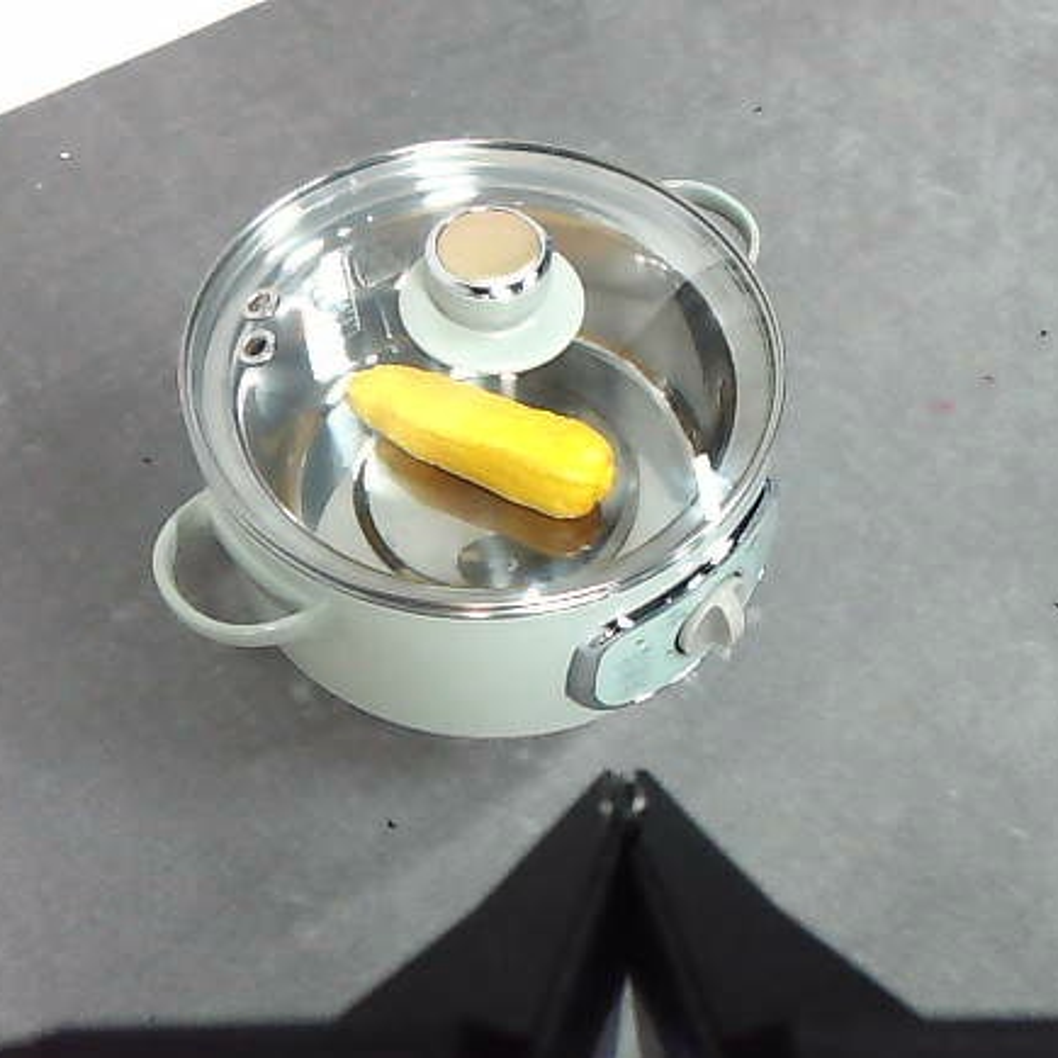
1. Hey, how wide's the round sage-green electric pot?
Around 0.231 metres
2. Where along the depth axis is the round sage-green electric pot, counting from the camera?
Around 0.422 metres
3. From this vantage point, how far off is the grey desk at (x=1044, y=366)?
Around 0.638 metres
